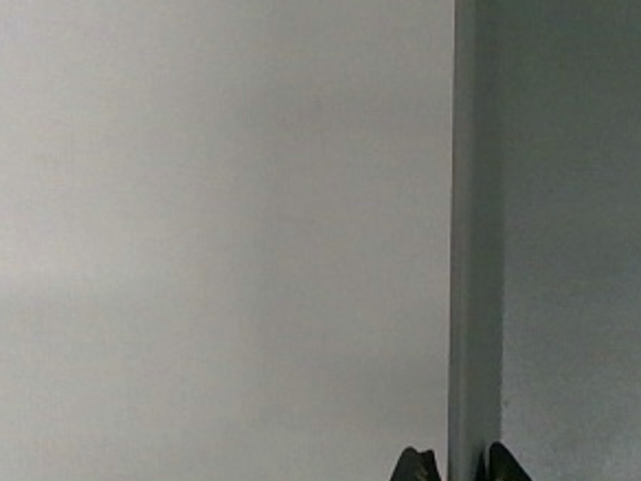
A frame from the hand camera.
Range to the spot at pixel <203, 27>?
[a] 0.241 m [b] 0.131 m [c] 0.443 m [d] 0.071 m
[a] 0.241 m
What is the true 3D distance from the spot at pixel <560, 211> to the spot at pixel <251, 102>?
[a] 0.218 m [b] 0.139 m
[b] 0.139 m
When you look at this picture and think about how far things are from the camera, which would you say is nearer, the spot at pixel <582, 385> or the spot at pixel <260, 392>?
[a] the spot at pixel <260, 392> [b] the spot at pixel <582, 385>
[b] the spot at pixel <582, 385>
